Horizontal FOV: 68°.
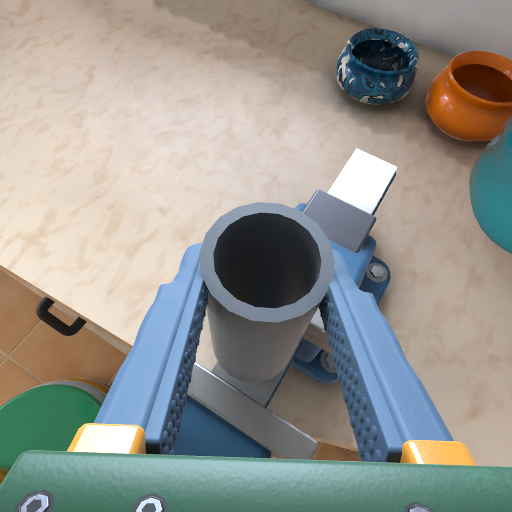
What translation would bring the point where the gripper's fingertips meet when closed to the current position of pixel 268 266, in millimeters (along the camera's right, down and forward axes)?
(3, 2, 21)

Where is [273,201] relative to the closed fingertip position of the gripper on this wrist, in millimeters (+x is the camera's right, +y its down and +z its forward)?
(19, -73, 314)

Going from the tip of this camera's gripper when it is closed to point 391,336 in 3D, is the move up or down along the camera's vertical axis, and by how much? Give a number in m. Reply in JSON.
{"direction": "down", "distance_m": 0.019}

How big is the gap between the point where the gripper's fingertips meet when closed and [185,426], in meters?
0.115

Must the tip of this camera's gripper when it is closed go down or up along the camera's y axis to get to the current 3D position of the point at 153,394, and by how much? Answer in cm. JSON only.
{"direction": "down", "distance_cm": 2.7}

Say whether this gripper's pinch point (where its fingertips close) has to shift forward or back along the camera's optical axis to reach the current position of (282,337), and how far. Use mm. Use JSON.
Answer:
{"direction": "back", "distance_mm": 20}

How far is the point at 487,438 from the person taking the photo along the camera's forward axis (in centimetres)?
36.3

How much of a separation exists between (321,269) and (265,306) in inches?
3.99

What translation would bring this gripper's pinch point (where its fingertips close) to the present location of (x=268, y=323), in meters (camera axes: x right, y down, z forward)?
(0.001, 0.019, -0.039)

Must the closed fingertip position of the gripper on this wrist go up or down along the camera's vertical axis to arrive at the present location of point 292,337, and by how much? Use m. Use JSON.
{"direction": "down", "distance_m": 0.030}

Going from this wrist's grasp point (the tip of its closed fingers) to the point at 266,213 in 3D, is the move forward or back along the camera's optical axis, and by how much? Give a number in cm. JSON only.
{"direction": "back", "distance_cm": 1.9}

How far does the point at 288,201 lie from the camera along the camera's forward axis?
48.4 cm

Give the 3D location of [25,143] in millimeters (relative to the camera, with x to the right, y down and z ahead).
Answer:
(-309, -151, 510)

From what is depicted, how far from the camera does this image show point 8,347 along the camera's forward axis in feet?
3.986

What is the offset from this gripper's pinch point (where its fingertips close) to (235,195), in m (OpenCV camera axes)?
(-0.029, -0.080, 0.316)

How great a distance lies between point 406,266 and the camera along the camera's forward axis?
0.447 meters

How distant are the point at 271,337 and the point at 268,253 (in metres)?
0.047

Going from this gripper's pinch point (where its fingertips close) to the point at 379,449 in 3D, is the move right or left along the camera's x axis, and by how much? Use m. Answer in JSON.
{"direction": "right", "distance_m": 0.022}

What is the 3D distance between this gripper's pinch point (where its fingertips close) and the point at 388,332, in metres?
0.071

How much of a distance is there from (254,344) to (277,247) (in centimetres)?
4.4
